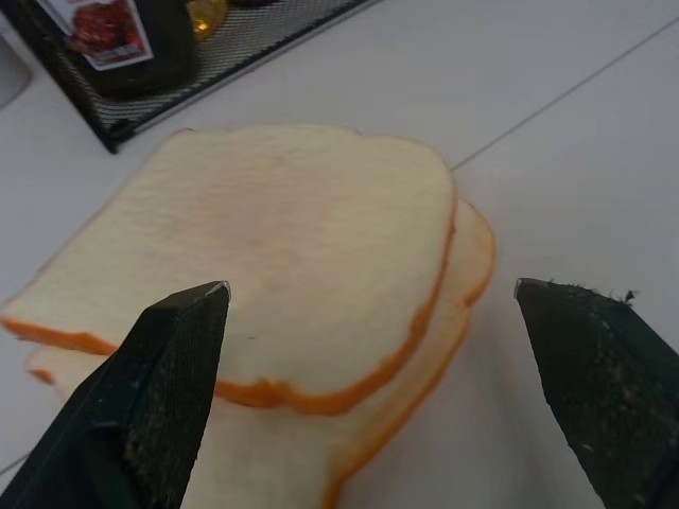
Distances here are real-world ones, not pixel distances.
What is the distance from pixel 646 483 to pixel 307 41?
0.959ft

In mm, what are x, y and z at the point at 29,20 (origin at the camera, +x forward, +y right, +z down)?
(228, -172, -132)

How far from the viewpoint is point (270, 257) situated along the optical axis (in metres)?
0.14

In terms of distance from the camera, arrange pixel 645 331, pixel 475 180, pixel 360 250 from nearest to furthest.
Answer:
pixel 645 331, pixel 360 250, pixel 475 180

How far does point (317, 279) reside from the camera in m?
0.13

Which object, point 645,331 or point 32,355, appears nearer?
point 645,331

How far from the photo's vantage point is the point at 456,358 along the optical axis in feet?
0.43

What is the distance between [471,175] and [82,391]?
0.16 metres

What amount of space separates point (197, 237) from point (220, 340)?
2.63 inches

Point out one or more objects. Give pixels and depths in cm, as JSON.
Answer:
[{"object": "bread slice", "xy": [285, 229], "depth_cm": 14.7}]

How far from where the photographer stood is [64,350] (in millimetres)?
147

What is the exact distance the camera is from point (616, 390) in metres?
0.07

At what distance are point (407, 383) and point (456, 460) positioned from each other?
0.03 m

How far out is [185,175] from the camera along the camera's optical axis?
17.7 cm

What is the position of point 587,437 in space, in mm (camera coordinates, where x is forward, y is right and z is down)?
(73, 43, 32)

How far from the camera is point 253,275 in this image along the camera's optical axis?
0.448 feet

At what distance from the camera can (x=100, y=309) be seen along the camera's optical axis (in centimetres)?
14.0

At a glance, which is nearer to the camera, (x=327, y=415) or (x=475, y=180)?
(x=327, y=415)
